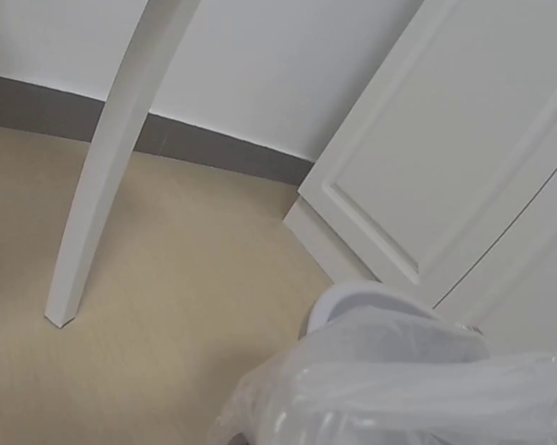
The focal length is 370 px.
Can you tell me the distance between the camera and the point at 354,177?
0.749 metres

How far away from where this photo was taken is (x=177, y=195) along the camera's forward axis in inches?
28.12

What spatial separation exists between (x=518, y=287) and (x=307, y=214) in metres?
0.463

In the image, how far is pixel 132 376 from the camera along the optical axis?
1.166ft

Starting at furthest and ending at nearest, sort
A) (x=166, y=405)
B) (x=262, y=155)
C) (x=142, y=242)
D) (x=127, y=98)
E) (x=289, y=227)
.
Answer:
(x=262, y=155), (x=289, y=227), (x=142, y=242), (x=166, y=405), (x=127, y=98)

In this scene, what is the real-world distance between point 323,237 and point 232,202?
218 millimetres

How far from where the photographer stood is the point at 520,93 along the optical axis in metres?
0.533

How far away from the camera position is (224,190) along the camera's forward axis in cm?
86.0

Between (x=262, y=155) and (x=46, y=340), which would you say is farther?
(x=262, y=155)

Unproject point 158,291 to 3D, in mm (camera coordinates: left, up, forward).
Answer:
(163, -93, 481)

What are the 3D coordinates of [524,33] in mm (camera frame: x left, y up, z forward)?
(-420, 328, 527)

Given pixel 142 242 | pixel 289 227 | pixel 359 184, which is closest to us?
pixel 142 242

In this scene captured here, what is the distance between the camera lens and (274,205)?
95.4cm

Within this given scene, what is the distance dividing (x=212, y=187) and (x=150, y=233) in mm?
287

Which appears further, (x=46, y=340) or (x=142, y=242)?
(x=142, y=242)

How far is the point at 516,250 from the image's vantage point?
53.1cm

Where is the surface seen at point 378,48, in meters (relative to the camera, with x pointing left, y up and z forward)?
(-0.284, 0.495, 0.985)

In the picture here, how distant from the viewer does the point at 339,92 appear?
1033 millimetres

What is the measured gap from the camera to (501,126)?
1.822 feet

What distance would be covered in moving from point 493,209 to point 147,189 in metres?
0.614

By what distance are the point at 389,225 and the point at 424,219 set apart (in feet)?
0.232

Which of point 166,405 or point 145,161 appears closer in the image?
point 166,405

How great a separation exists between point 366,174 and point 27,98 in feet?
2.174
